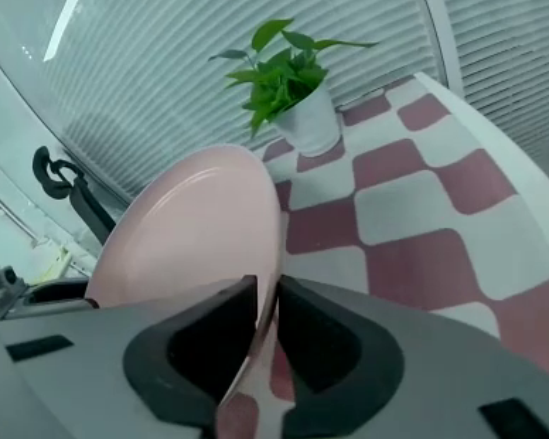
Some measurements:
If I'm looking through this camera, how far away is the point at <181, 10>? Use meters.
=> 0.27 meters.
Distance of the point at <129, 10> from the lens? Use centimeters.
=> 26 centimeters.
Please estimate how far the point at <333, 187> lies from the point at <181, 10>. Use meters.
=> 0.44 meters.
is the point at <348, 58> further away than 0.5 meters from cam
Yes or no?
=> No.
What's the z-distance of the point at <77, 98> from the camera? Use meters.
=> 0.43 meters.
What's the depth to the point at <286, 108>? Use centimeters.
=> 25 centimeters.
